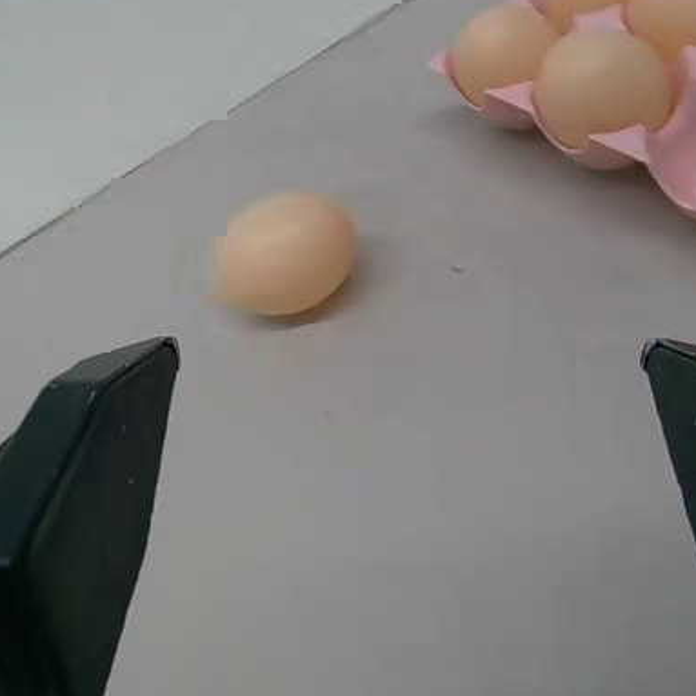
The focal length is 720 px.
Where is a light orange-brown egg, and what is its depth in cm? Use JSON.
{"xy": [498, 51], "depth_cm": 23.9}
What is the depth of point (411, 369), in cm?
21.1
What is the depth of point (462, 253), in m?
0.235
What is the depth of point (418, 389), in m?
0.206
